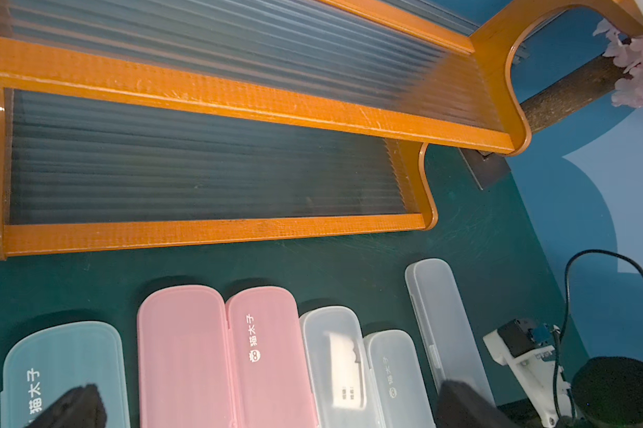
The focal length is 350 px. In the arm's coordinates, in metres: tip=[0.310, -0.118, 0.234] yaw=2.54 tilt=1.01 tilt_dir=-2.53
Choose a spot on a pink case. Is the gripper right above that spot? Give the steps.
Pink case: at (230, 419)
Spot straight below the gripper: (132, 376)
Offset right in the image ≈ 0.079 m
Offset up in the image ≈ -0.030 m
Image right, in the arm's axes = (cos(yaw), sin(yaw)) = (cos(2.54), sin(2.54)) = (-0.824, 0.566)
Image up, in the arm's axes = (-sin(yaw), cos(yaw)) = (-0.566, -0.824)
Move = offset right · image right + offset up · image up = 0.079 · (-0.824, 0.566) + (-0.030) · (-0.566, -0.824) = (-0.048, 0.069) m
Target = tip + move = (0.310, -0.118) + (-0.048, 0.069) = (0.262, -0.049) m
Length of the move = √((-0.048)² + 0.069²) = 0.084 m
Lined up (within 0.02 m)? 0.084 ≥ 0.02, so no
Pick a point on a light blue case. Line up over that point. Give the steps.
Light blue case: at (70, 355)
Spot straight below the gripper: (132, 376)
Offset right in the image ≈ -0.046 m
Offset up in the image ≈ 0.013 m
Image right, in the arm's axes = (cos(yaw), sin(yaw)) = (cos(2.54), sin(2.54)) = (-0.824, 0.566)
Image up, in the arm's axes = (-sin(yaw), cos(yaw)) = (-0.566, -0.824)
Move = offset right · image right + offset up · image up = -0.046 · (-0.824, 0.566) + 0.013 · (-0.566, -0.824) = (0.031, -0.037) m
Target = tip + move = (0.310, -0.118) + (0.031, -0.037) = (0.341, -0.155) m
Length of the move = √(0.031² + (-0.037)²) = 0.048 m
Already lined up (within 0.02 m)? 0.048 ≥ 0.02, so no
